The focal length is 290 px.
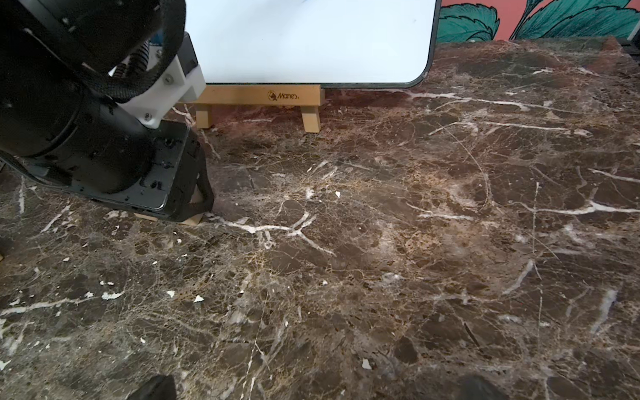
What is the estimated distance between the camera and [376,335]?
0.690 ft

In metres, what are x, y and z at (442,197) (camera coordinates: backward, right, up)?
(-0.286, 0.120, 0.001)

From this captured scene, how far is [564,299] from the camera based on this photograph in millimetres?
213

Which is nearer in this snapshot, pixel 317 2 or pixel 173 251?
pixel 173 251

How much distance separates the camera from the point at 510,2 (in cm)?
47.8

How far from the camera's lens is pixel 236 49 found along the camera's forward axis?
1.135 feet

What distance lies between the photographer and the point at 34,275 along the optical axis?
278 mm

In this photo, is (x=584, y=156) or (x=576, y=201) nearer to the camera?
(x=576, y=201)

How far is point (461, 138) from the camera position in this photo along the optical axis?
33.6 cm

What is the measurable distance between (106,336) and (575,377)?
1.154 ft

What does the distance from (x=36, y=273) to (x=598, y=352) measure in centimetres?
48.6

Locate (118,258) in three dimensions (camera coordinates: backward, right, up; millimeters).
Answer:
(-280, -204, -56)

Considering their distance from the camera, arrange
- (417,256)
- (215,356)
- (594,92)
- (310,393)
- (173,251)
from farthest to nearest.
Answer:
1. (594,92)
2. (173,251)
3. (417,256)
4. (215,356)
5. (310,393)

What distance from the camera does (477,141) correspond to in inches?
12.97

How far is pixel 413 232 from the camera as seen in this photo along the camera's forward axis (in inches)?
10.40

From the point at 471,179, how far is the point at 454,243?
8.0cm

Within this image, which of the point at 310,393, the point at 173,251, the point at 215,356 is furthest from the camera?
the point at 173,251

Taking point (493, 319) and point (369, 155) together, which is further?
point (369, 155)

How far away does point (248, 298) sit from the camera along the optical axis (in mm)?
240

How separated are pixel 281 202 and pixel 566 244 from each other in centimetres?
25.8

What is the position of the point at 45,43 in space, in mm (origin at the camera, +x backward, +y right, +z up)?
(-128, -121, 64)

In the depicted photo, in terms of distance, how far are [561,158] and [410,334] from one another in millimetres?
242

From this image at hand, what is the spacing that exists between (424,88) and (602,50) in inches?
9.85
